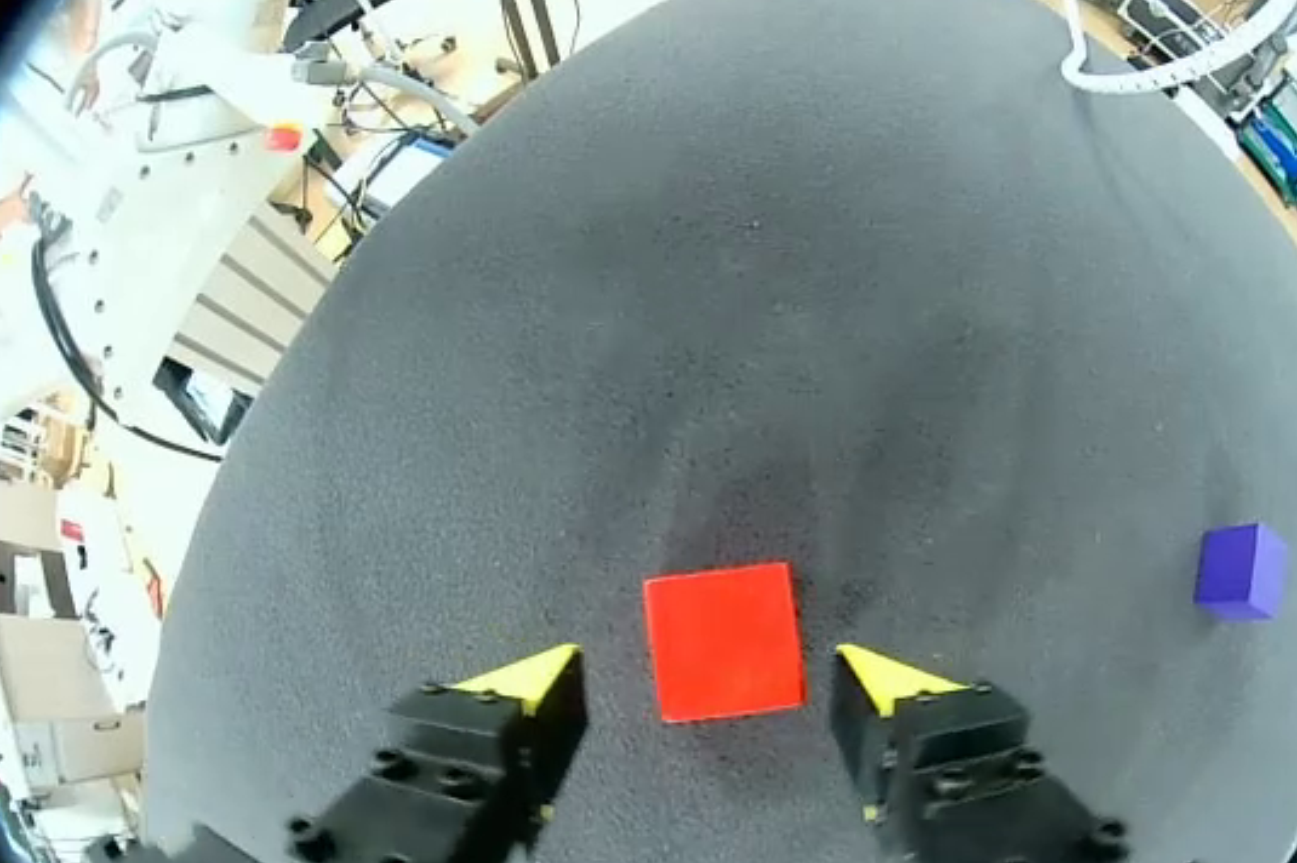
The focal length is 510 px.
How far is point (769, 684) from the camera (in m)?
0.095
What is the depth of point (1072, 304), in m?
0.147
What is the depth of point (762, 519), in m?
0.132
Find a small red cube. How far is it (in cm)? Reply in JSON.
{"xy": [723, 633], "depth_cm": 9.7}
